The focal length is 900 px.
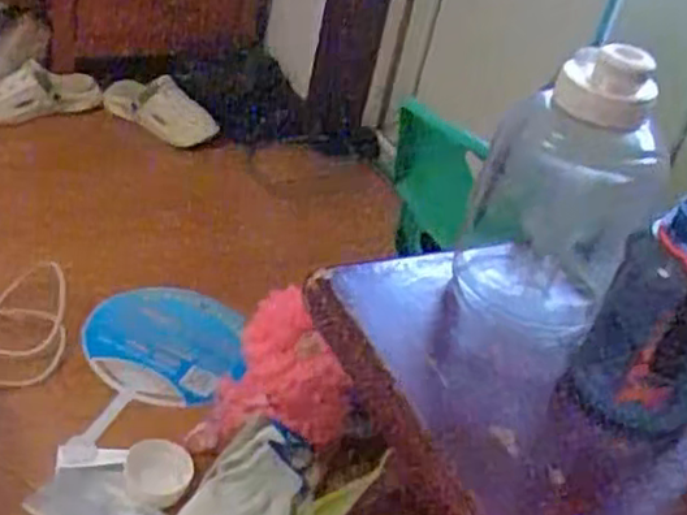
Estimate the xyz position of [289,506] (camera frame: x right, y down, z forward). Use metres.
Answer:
(-0.071, 0.318, 1.169)

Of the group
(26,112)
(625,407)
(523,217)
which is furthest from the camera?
(26,112)

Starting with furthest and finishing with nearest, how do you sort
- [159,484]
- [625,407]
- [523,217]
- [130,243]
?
[130,243] → [159,484] → [523,217] → [625,407]

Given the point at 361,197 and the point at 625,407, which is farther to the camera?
the point at 361,197

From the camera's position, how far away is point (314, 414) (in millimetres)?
1194

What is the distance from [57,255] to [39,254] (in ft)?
0.148

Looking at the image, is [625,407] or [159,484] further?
[159,484]

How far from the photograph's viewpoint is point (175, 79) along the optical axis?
1792 millimetres

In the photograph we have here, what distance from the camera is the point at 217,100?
5.956ft

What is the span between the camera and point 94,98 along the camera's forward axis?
5.818 ft

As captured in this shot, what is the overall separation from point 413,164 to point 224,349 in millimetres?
429

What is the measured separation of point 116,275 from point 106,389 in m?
0.697

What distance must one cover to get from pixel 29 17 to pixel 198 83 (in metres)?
0.458

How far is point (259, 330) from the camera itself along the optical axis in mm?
1185

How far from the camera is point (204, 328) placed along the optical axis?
140.1 cm

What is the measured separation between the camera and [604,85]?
0.668m

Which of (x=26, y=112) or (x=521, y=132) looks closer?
(x=521, y=132)

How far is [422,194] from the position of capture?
119.4 cm

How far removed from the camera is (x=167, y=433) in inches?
48.50

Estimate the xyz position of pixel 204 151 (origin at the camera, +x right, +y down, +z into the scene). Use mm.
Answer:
(-291, -223, 1867)

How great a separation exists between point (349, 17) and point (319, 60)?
11.1cm

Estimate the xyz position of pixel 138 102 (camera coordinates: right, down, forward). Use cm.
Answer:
(-41.0, -31.2, 176.2)

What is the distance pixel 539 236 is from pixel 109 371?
730mm
